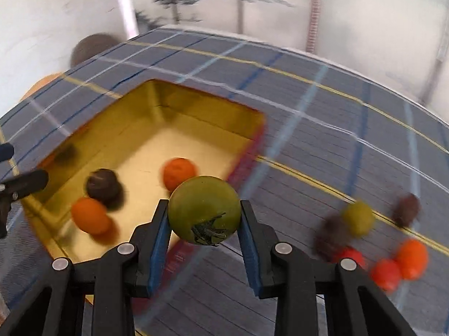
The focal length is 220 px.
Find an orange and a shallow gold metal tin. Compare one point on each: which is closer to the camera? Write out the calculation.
Orange: at (178, 170), depth ~ 20.8 cm
Shallow gold metal tin: at (161, 121), depth ~ 30.2 cm
Comparison: 20.8 < 30.2
Closer to the camera: orange
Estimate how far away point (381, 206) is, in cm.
18.5
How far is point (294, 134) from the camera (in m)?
0.271
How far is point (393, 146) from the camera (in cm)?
24.1
